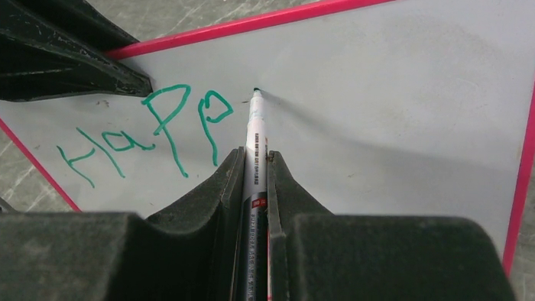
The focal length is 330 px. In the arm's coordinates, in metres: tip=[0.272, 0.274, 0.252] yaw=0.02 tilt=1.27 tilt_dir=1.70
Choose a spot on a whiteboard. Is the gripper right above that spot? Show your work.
Whiteboard: at (400, 71)
Spot straight below the gripper: (256, 157)
Offset right in the picture: about 0.067 m
Offset up in the picture: about 0.044 m
Picture right, in the arm's axes = (cos(yaw), sin(yaw)) = (cos(0.02), sin(0.02)) = (1.000, 0.020)
Picture up, in the arm's axes = (-sin(yaw), cos(yaw)) = (-0.020, 1.000)
Move = offset right * picture right + offset up * picture up = 0.067 * (1.000, 0.020) + 0.044 * (-0.020, 1.000) = (0.066, 0.045) m
New position = tip + move = (0.272, 0.274) + (0.066, 0.045) = (0.338, 0.319) m
Length of the move = sqrt(0.066^2 + 0.045^2) = 0.080 m
Lined up (within 0.02 m)? 0.080 >= 0.02, so no
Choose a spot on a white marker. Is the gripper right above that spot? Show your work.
White marker: at (253, 247)
Spot straight below the gripper: (256, 157)
Offset right in the picture: about 0.015 m
Offset up in the picture: about -0.038 m
Picture right, in the arm's axes = (cos(yaw), sin(yaw)) = (cos(0.02), sin(0.02)) = (1.000, 0.020)
Picture up, in the arm's axes = (-sin(yaw), cos(yaw)) = (-0.020, 1.000)
Move = offset right * picture right + offset up * picture up = 0.015 * (1.000, 0.020) + (-0.038) * (-0.020, 1.000) = (0.016, -0.038) m
New position = tip + move = (0.272, 0.274) + (0.016, -0.038) = (0.288, 0.236) m
Length of the move = sqrt(0.016^2 + (-0.038)^2) = 0.041 m
Lined up (within 0.02 m)? 0.041 >= 0.02, so no
